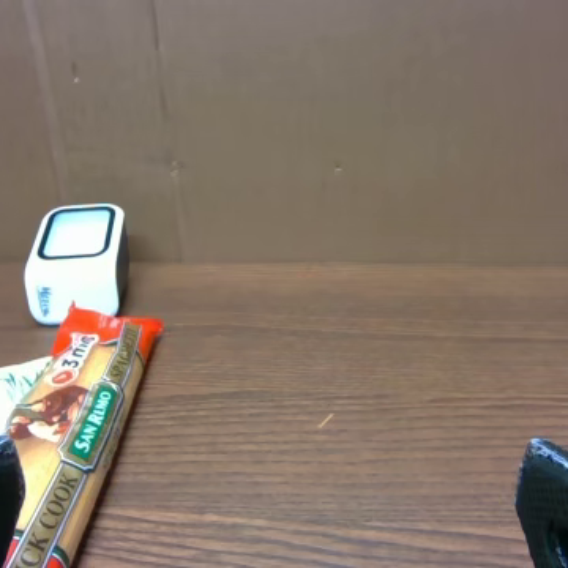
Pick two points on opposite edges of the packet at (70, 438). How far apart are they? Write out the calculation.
Actual size ≈ 7.3 cm
Edge pixels: (11, 416), (113, 455)
Size in pixels = √((113 - 11)² + (455 - 416)²) = 109 px
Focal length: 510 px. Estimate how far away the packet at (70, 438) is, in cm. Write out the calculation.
Depth = focal length · actual size / size in pixels = 510 · 7.3 / 109 = 34.2 cm
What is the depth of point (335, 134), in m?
0.582
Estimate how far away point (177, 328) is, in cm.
51.1
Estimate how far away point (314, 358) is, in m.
0.457
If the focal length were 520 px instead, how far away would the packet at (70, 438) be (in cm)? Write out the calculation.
Depth = focal length · actual size / size in pixels = 520 · 7.3 / 109 = 34.8 cm
